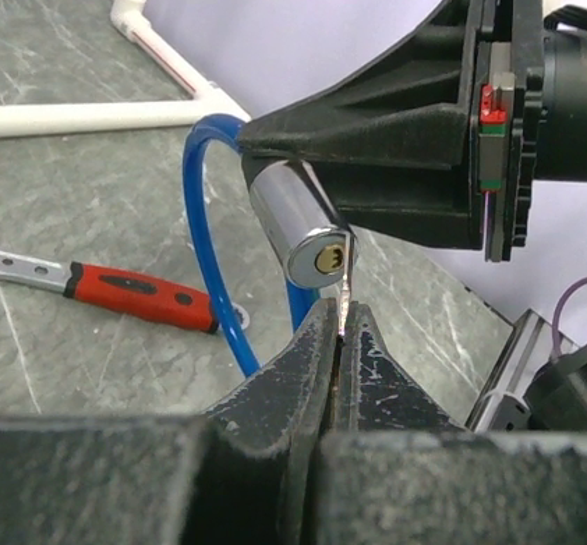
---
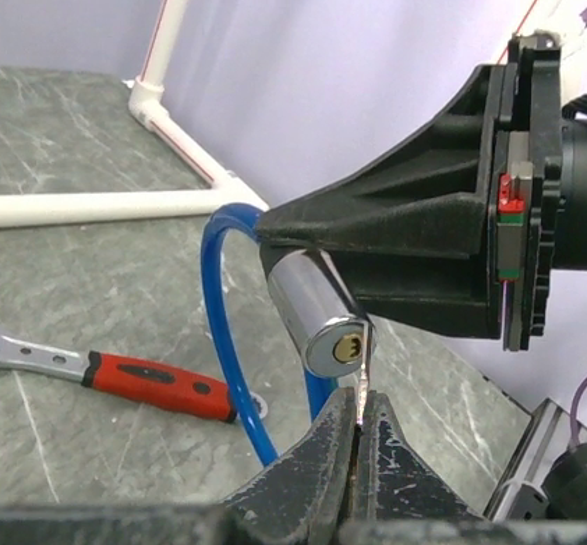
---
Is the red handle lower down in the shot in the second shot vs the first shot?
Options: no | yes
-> yes
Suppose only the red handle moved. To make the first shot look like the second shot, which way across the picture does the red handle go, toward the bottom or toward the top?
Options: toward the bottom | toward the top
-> toward the bottom
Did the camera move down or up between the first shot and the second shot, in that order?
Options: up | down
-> up
